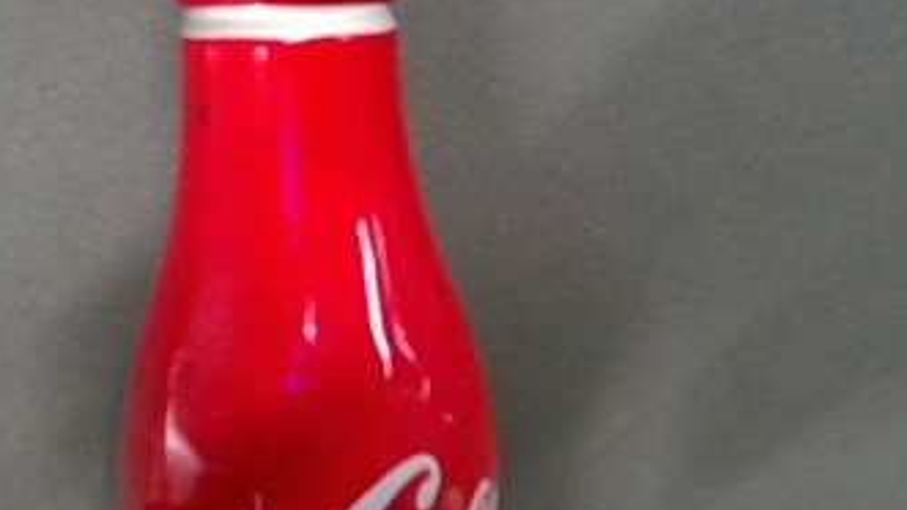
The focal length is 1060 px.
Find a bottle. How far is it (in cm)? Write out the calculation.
Position in the image: (311, 470)
Edges: (135, 367), (478, 367)
Size in the image = 478 - 135 = 343 px
Real size ~ 4.3 cm
Depth = focal length * real size / size in the image = 1060 * 4.3 / 343 = 13.3 cm
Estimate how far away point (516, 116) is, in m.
0.162
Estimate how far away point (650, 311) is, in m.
0.169
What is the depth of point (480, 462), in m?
0.133
